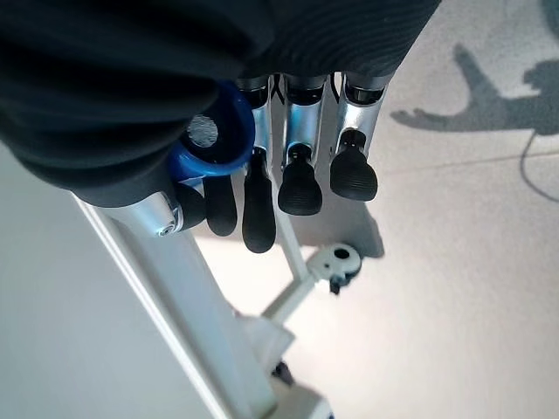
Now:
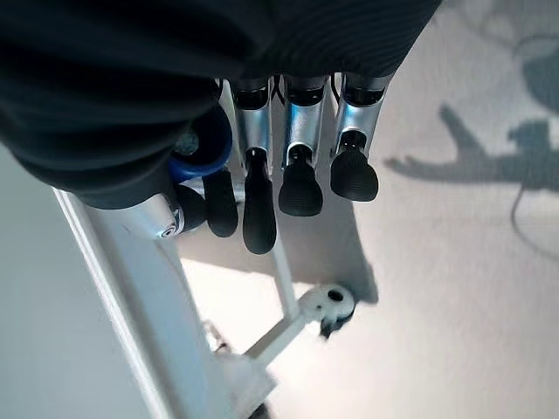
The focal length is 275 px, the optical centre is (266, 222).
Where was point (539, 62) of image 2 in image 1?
out of view
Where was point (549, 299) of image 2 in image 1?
[555, 239]
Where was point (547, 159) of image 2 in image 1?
out of view
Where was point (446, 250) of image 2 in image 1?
[450, 200]
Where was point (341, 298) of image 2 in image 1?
[347, 256]
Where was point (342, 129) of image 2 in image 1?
on the gripper
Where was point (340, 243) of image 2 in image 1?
[342, 205]
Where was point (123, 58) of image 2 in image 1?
on the gripper
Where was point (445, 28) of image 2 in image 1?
out of view
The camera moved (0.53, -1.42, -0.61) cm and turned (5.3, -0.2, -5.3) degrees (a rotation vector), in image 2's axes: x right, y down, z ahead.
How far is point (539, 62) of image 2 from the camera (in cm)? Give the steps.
In image 1: out of view, so can't triangulate
Depth by eye ≈ 37.4 cm
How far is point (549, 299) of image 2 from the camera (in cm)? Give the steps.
In image 1: (555, 239)
Lens distortion: small
Without the rotation = (555, 239) rotated by (-5.3, 0.2, 5.3) degrees = (557, 292)
Disparity in x = 557 − 549 = 8 px, too small to triangulate
Depth by eye ≈ 45.2 cm
